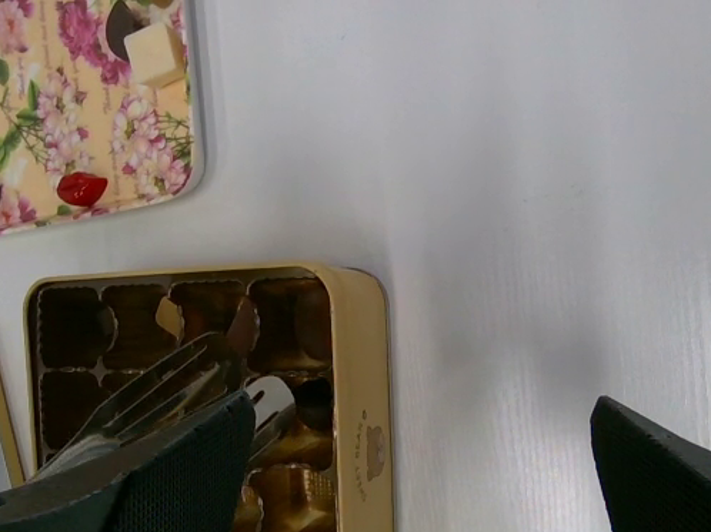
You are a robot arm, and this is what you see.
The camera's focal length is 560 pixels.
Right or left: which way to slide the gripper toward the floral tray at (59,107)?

Left, as far as I can tell.

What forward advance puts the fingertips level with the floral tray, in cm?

Around 24.4 cm forward.

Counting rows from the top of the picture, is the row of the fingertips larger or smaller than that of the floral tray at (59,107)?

The row number is larger for the fingertips.

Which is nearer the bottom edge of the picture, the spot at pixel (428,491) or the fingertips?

The spot at pixel (428,491) is closer to the bottom edge than the fingertips.

